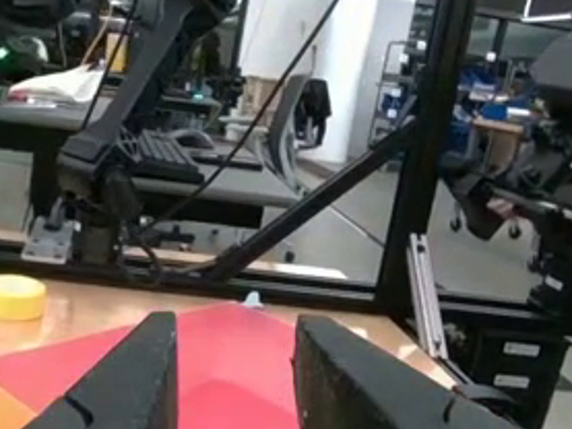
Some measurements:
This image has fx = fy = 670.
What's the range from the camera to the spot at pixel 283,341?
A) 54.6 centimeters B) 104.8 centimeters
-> A
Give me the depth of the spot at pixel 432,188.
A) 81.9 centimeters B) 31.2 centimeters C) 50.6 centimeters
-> A
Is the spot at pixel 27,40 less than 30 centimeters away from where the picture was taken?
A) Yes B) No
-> B
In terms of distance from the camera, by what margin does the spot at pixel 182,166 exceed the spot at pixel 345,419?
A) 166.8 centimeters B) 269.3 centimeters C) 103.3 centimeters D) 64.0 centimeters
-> C
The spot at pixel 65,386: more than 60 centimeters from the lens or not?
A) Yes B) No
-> B
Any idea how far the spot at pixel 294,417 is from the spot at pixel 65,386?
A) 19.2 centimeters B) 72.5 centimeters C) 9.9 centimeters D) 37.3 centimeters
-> A
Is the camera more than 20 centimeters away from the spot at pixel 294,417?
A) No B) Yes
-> B
